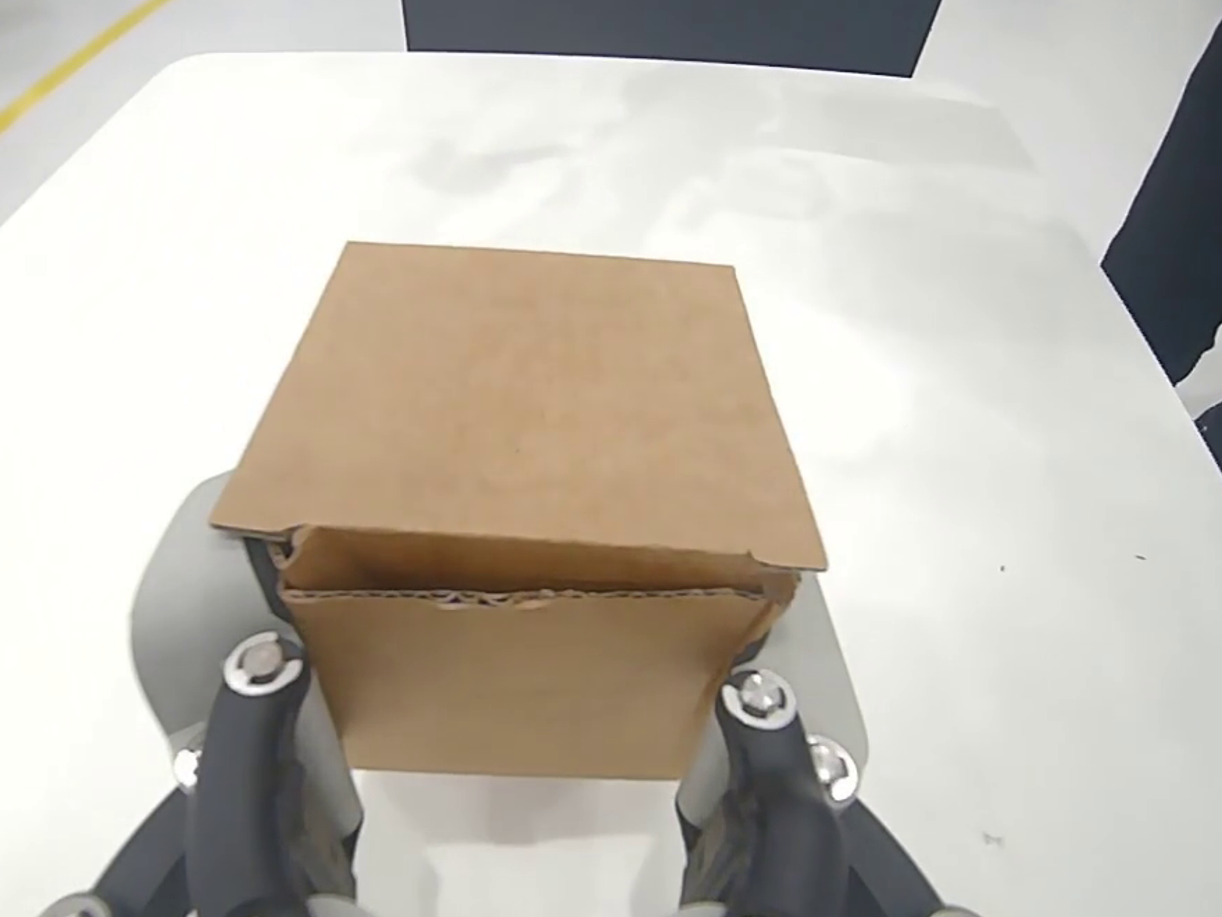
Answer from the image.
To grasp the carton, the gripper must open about 3 inches.
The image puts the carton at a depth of 4 inches.
